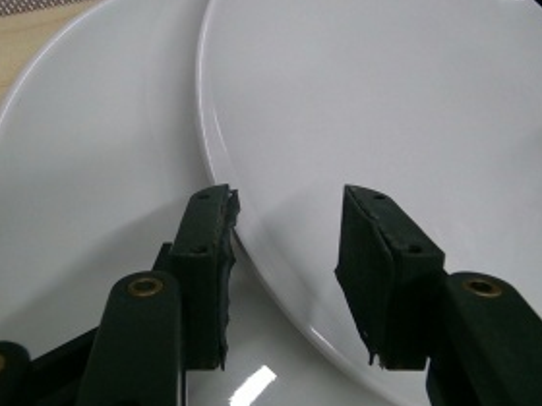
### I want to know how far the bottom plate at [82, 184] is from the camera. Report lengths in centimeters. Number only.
9.9

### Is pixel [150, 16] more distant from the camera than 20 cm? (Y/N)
N

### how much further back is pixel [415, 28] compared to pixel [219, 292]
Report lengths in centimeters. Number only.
11.9

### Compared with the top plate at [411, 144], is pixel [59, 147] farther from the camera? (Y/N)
N

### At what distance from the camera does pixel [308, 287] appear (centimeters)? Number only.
10.8

